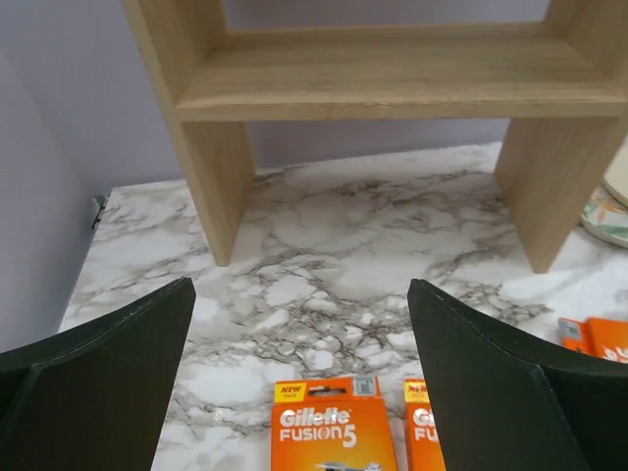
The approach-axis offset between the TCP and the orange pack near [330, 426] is 0.2 inches.
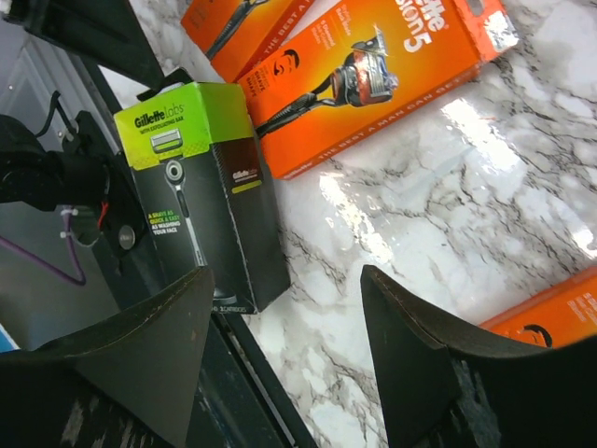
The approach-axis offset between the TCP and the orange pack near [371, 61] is 7.3 inches.
